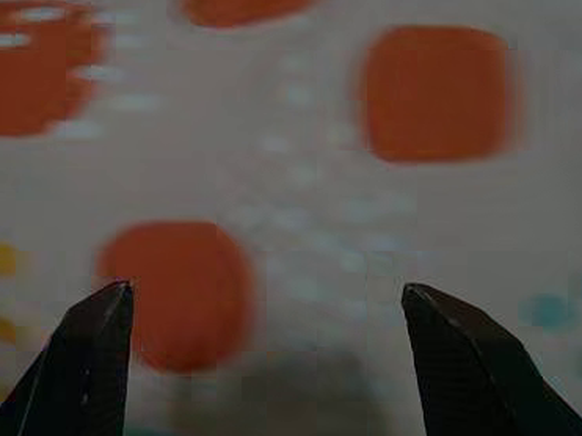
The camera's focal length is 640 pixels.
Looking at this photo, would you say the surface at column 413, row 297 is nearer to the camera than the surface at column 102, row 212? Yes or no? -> yes
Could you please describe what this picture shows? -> A dim, blurry close-up shows two dark gripper fingers in front of a pale surface patterned with rounded orange patches, small whitish dots, and touches of yellow and teal.
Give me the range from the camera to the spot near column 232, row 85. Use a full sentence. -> Relative to the camera, the spot near column 232, row 85 sits at a depth of 23.9cm.
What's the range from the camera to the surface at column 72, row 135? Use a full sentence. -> From the lens, the surface at column 72, row 135 is about 22.8cm away.
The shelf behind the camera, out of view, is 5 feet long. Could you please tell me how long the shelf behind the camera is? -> The shelf behind the camera is 5 feet long.
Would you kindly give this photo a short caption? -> Gripper over an orange-spotted pale surface
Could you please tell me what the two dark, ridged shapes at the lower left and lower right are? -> Gripper fingers
